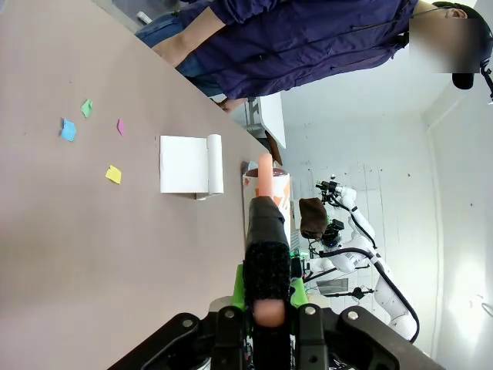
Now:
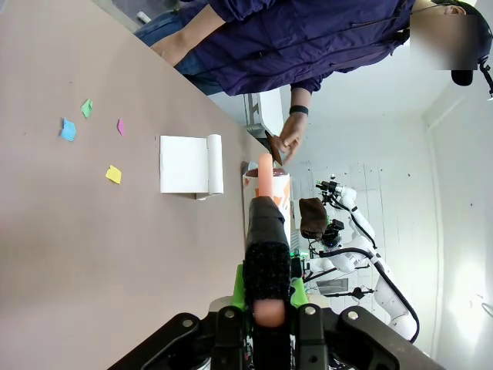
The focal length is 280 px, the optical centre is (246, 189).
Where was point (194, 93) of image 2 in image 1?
[195, 94]
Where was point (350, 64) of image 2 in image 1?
[351, 67]
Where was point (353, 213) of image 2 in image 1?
[353, 213]
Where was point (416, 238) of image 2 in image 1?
[416, 238]
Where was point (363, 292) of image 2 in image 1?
[363, 292]
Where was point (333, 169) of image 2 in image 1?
[333, 169]
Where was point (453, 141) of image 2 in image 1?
[453, 141]
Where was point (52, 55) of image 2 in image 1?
[54, 61]
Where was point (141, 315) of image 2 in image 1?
[143, 318]
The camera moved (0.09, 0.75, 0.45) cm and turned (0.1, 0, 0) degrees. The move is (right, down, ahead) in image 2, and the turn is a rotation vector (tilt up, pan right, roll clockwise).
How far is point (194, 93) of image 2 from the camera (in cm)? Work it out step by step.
Same point in image 1: (195, 94)
Lens distortion: small
Without the rotation = (195, 94) rotated by (-0.1, 0, 0) degrees = (195, 95)
Parallax in y = 95 − 93 = 2 px, too small to triangulate
Depth ≈ 60.9 cm
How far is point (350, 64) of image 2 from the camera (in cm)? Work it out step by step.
Same point in image 1: (351, 67)
Lens distortion: too large to triangulate
Depth ≈ 75.7 cm
